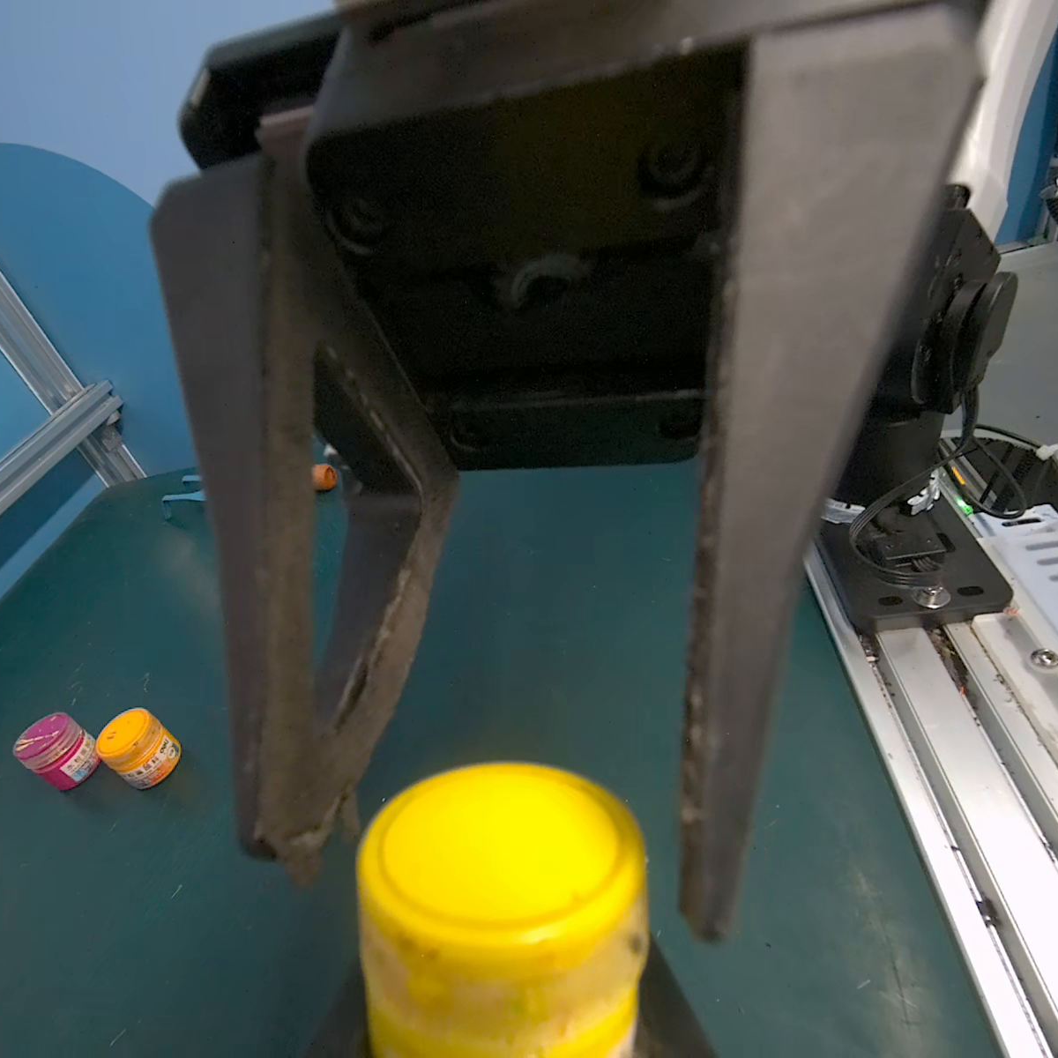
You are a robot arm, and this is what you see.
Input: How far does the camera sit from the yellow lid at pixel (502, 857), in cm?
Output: 6.7
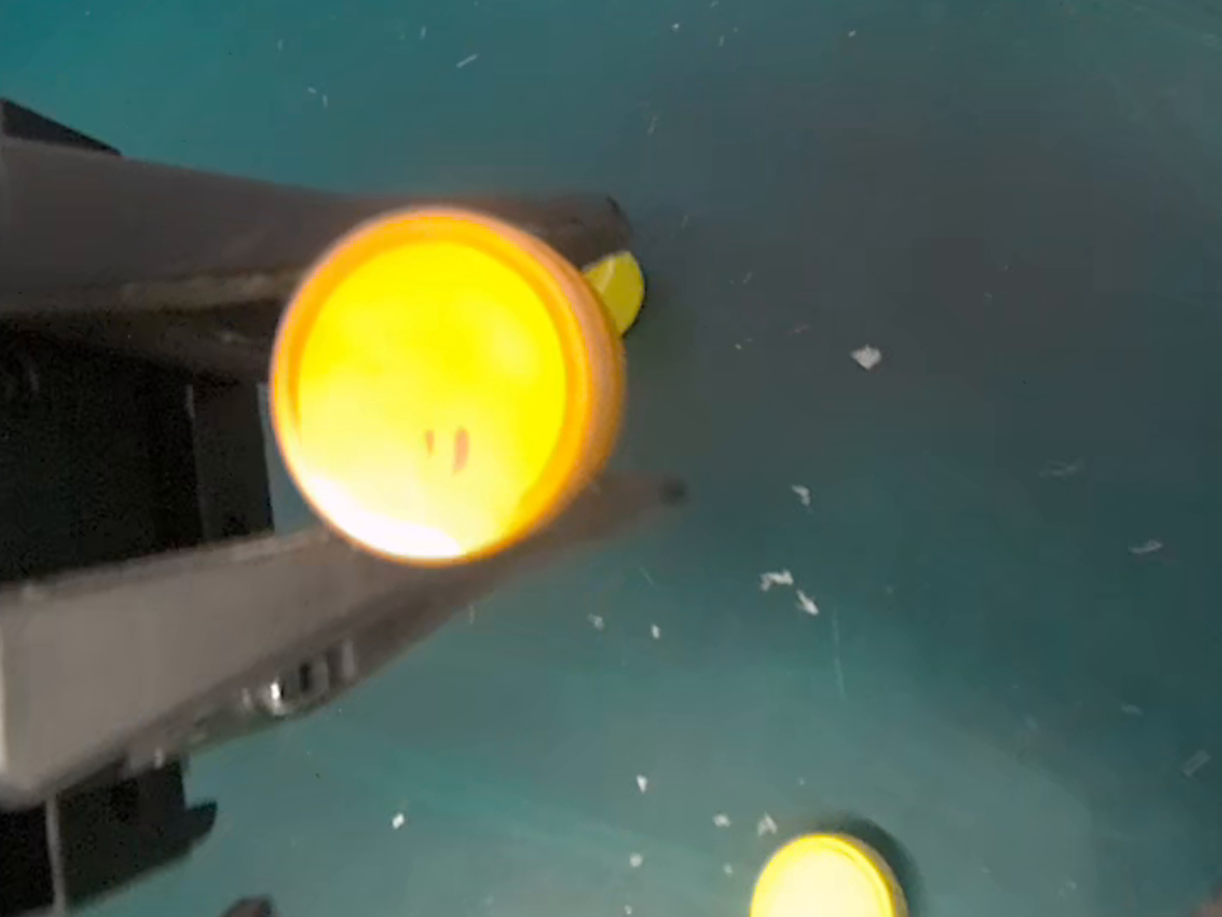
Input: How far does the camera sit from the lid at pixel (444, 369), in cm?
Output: 11.4
